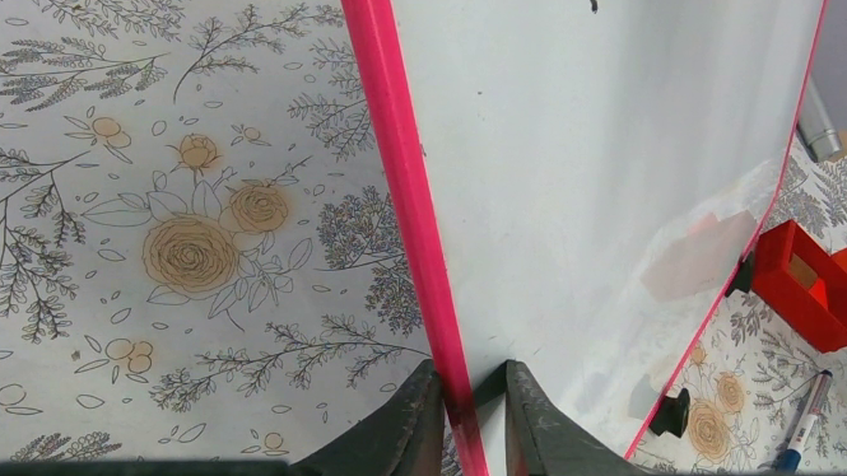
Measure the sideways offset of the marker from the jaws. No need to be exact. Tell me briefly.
Roughly 24 cm right for the marker.
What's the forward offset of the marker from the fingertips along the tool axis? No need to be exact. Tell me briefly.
About 11 cm, forward only.
